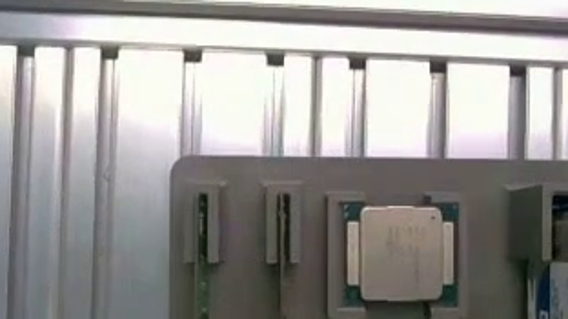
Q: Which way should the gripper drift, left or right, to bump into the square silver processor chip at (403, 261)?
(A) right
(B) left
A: A
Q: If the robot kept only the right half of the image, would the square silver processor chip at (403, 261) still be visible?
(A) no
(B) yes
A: B
